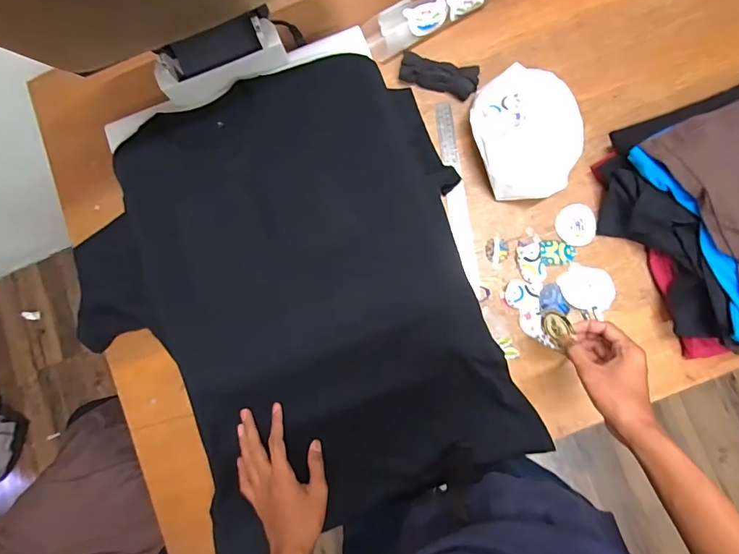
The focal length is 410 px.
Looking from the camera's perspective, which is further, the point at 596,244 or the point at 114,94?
the point at 114,94

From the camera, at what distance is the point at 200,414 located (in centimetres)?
57.2

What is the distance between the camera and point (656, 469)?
412 mm

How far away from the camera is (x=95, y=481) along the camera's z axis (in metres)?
0.868

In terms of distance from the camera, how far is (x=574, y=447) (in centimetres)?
133.2

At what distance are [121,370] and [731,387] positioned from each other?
170.8 centimetres

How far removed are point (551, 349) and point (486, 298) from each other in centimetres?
12.3

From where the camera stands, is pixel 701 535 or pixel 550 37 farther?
pixel 550 37

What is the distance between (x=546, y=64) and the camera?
0.663m

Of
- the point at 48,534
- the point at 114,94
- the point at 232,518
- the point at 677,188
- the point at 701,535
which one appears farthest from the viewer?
the point at 48,534

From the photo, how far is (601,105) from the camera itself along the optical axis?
2.151 feet

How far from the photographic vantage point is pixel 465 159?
2.171 feet

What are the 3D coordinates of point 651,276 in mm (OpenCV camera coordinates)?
(433, -1, 622)

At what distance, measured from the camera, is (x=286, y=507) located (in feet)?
1.662

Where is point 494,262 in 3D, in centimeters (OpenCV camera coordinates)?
(20.0, -2.3, 64.7)

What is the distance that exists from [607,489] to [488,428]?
3.215 ft

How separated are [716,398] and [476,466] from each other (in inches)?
48.83

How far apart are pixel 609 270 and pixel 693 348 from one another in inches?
6.23

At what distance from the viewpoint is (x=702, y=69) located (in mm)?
636

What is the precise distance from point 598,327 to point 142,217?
25.15 inches

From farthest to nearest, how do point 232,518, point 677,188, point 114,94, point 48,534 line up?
point 48,534, point 114,94, point 232,518, point 677,188

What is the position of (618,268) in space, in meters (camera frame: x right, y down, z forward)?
(0.386, -0.013, 0.628)

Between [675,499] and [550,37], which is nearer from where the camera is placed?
[675,499]
